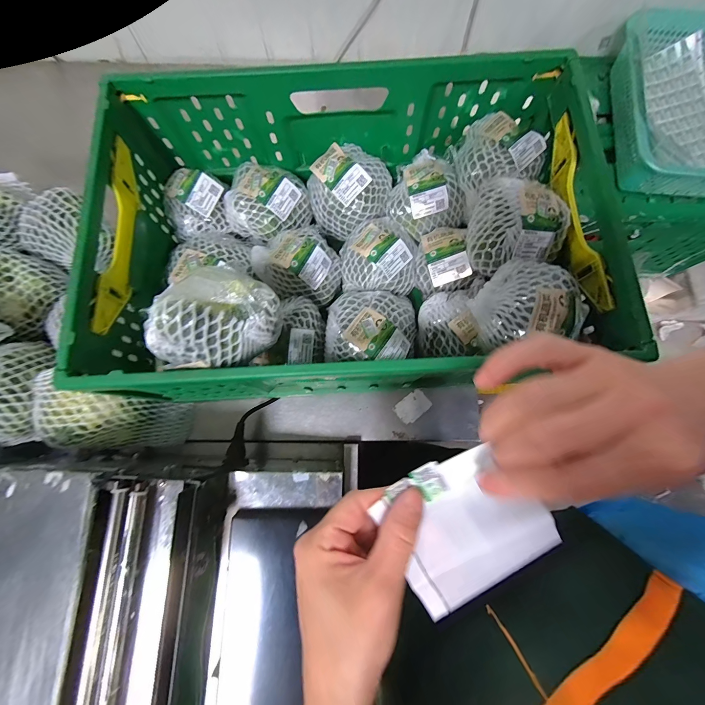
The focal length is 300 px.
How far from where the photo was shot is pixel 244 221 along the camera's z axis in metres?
0.462

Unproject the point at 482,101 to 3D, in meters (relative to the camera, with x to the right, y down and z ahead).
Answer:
(0.183, -0.352, 0.423)

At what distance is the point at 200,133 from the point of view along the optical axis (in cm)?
45.1

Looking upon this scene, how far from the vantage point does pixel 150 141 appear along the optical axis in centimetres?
44.4

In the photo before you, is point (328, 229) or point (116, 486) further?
point (328, 229)

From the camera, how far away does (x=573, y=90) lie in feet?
1.172

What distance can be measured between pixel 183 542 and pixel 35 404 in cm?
27.9

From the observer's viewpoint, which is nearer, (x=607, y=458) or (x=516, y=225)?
(x=607, y=458)

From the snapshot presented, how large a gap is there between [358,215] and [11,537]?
0.565 meters

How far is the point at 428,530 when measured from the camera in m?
0.185

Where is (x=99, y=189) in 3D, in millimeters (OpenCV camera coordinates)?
(-291, -187, 345)

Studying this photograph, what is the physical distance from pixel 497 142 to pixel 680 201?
17.53 inches

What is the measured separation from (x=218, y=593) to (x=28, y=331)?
47.3cm

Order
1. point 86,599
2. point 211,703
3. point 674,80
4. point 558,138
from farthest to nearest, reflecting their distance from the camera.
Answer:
point 674,80 → point 558,138 → point 211,703 → point 86,599

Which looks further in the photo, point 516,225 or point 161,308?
point 516,225

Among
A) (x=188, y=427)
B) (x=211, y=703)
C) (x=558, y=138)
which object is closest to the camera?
(x=211, y=703)

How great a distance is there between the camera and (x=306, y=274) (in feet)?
1.399

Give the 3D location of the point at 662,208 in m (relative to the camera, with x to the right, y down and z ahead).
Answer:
(0.570, -0.266, 0.553)

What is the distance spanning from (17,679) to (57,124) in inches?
39.71

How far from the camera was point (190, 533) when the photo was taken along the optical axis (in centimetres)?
32.1

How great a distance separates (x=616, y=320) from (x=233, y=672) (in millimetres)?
591

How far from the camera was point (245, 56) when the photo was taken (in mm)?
641

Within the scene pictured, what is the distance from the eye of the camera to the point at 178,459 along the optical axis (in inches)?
18.53
